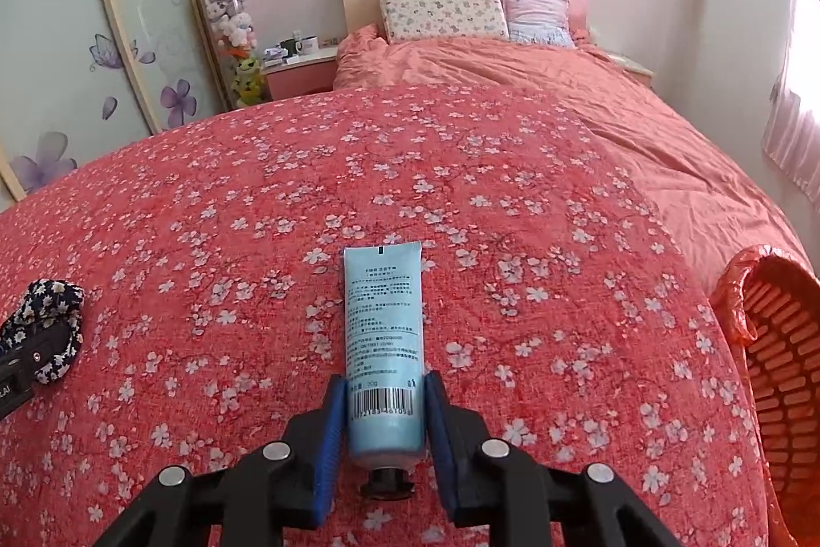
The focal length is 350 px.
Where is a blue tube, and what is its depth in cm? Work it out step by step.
Location: (384, 347)
Endpoints: (346, 372), (424, 370)
Span in the image = sqrt((424 - 346)^2 + (372 - 370)^2) = 78 px
Physical span: about 2.7 cm
Distance = focal length * physical span / span in the image = 350 * 2.7 / 78 = 12.1 cm
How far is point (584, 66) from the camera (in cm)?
119.5
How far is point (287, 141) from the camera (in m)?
0.265
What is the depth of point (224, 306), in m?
0.162
